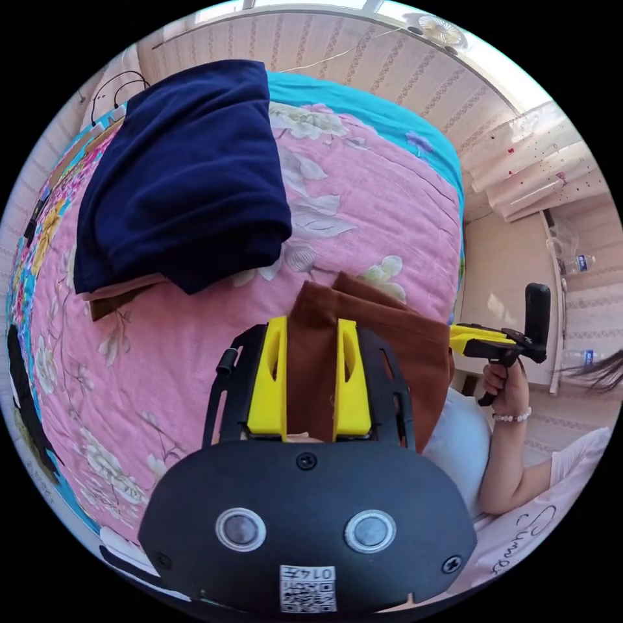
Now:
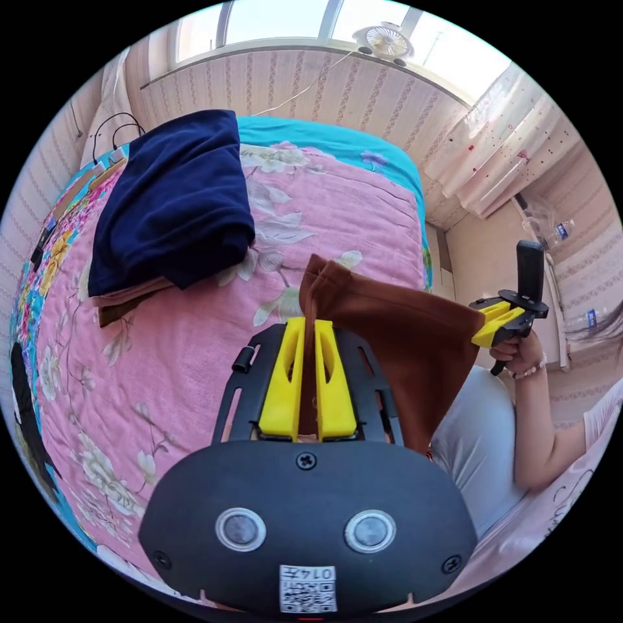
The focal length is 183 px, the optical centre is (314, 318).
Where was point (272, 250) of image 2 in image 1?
[302, 244]
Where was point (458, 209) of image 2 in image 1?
[484, 205]
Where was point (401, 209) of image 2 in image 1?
[445, 211]
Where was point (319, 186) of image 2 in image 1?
[360, 165]
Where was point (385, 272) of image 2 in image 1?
[423, 286]
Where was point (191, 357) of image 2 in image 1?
[202, 370]
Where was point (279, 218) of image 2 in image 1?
[312, 200]
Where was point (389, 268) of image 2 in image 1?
[427, 282]
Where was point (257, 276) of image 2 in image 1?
[282, 276]
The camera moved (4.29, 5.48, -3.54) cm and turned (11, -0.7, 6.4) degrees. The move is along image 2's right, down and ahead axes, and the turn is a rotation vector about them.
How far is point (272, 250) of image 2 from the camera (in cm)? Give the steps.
Same point in image 1: (302, 244)
Lens distortion: small
Without the rotation = (302, 244) rotated by (-11, 0.7, -6.4) degrees = (299, 284)
Shift in y = 284 - 250 = 34 px
Pixels from centre = 284 - 318 = -34 px
Depth = (focal length · move down - pixels from centre · move ahead) / shift = (183 · 5.48 - (-34) · (-3.54)) / 34 = (1002.84 - 120.36) / 34 = 882.48 / 34 = 26.0 cm
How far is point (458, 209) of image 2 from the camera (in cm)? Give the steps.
Same point in image 1: (484, 205)
Lens distortion: too large to triangulate
Estimated depth ≈ 97.7 cm
